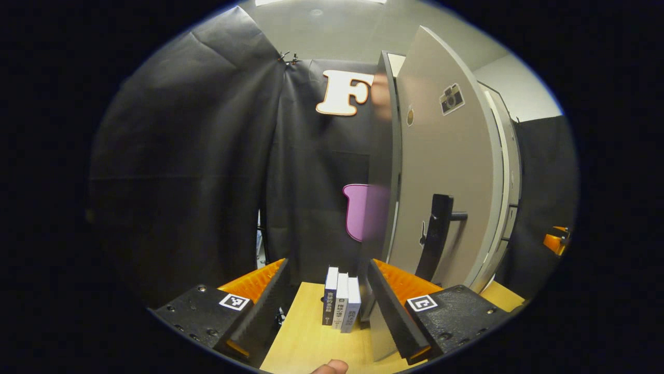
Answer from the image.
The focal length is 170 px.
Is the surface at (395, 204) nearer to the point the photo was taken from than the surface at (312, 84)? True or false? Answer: true
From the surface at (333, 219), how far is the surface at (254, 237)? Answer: A straight line from the surface at (333, 219) to the surface at (254, 237) would be 0.334 m long.
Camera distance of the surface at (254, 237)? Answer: The range from the camera to the surface at (254, 237) is 0.543 m.
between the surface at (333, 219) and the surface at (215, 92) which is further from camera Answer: In this photo, of the surface at (333, 219) and the surface at (215, 92), the more distant one is the surface at (333, 219).
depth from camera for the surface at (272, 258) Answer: The distance between the lens and the surface at (272, 258) is 0.644 m.
